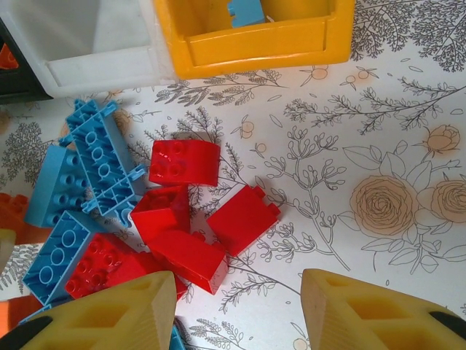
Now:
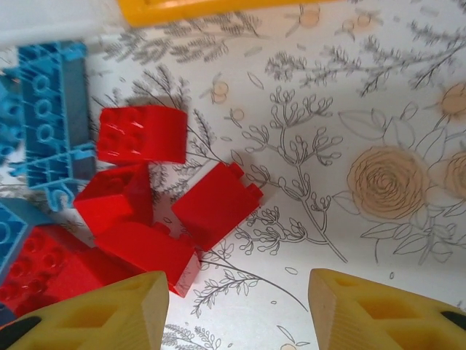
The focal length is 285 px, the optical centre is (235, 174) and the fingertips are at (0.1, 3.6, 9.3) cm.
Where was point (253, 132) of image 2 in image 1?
[273, 162]
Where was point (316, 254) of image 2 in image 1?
[324, 263]
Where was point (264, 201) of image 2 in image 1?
[281, 218]
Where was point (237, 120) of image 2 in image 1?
[260, 152]
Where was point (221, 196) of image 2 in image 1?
[247, 212]
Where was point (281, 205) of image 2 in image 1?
[295, 221]
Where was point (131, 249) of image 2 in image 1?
[175, 251]
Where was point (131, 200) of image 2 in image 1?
[175, 214]
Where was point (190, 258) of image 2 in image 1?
[219, 263]
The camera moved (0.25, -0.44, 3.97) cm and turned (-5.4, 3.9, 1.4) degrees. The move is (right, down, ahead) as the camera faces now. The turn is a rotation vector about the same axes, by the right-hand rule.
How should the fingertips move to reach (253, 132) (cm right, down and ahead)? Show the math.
Match in image 1: (273, 162)
Lens distortion: small
Corrected for the turn = (273, 162) rotated by (5.4, -3.9, -1.4) degrees = (253, 134)
Parallax in y = 134 - 132 = 2 px, too small to triangulate
Estimated depth ~ 16.6 cm
Right of the camera = (x - centre x) * depth / focal length = (253 - 235) * 16.6 / 285 = 1.0 cm
Down from the camera = (y - centre y) * depth / focal length = (132 - 174) * 16.6 / 285 = -2.4 cm
From the fingertips = (right, down, depth) - fingertips = (1.0, -2.4, 16.6) - (0.1, 3.6, 9.3) = (0.9, -6.0, 7.3) cm
Is that point where the fingertips would close? no
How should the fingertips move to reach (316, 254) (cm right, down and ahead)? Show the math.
Match in image 1: (324, 263)
Lens distortion: small
Corrected for the turn = (324, 263) rotated by (5.4, -3.9, -1.4) degrees = (303, 231)
Parallax in y = 231 - 254 = -23 px
Pixels from centre = 231 - 174 = 57 px
Depth = (focal length * move down - pixels from centre * move ahead) / parallax = (285 * (-0.44) - 57 * 3.97) / (-23) = (-125.4 - 226.29) / (-23) = -351.69 / (-23) = 15.3 cm
Right of the camera = (x - centre x) * depth / focal length = (316 - 235) * 15.3 / 285 = 4.3 cm
Down from the camera = (y - centre y) * depth / focal length = (254 - 174) * 15.3 / 285 = 4.3 cm
From the fingertips = (right, down, depth) - fingertips = (4.3, 4.3, 15.3) - (0.1, 3.6, 9.3) = (4.2, 0.7, 6.0) cm
Is that point where the fingertips would close? no
